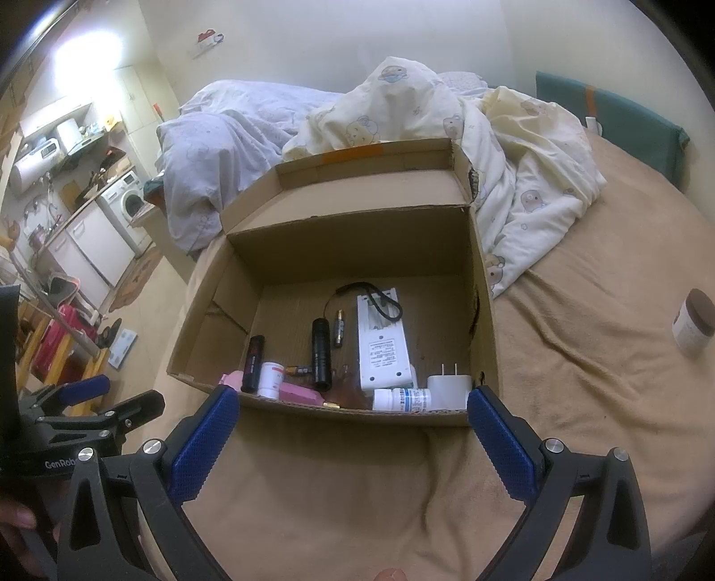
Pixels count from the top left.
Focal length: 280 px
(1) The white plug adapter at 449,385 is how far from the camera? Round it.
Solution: approx. 22 centimetres
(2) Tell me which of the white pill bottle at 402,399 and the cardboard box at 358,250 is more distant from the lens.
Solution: the cardboard box
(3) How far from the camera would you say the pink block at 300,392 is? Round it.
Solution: approx. 25 centimetres
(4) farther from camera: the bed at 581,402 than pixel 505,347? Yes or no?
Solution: no
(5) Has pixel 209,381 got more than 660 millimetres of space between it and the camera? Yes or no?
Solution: no
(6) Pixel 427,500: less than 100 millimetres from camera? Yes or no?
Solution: no
